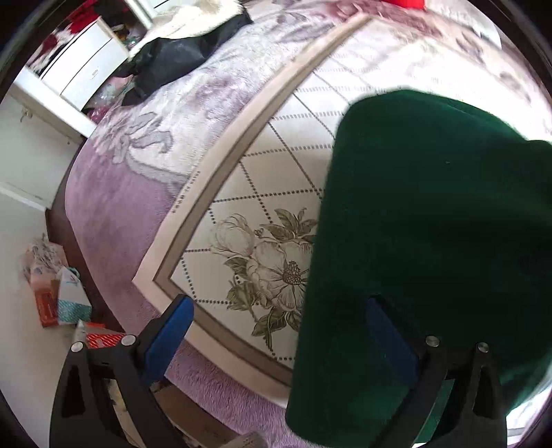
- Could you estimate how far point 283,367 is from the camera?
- Approx. 177mm
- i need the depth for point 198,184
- Approx. 250mm
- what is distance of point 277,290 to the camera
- Approx. 199mm
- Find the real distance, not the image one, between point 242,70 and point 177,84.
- Approx. 162mm
